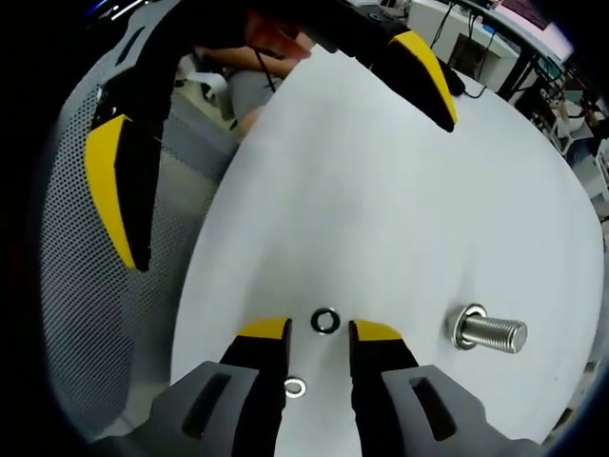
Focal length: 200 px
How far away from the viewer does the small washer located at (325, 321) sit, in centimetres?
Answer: 12.6
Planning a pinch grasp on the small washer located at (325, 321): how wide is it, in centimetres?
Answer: 2.0
